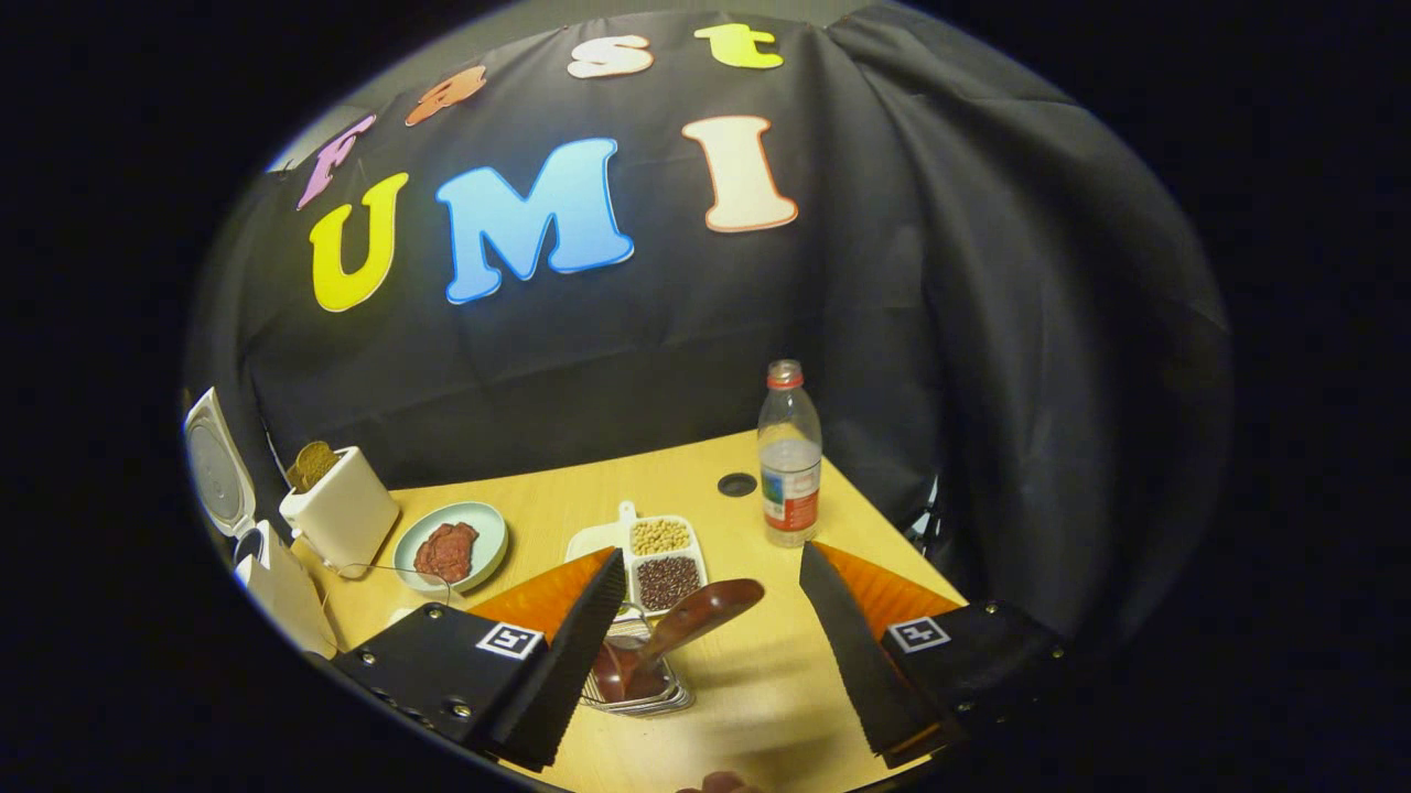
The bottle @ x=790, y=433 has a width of 5.6 cm.
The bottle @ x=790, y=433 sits 30.1 cm from the camera.
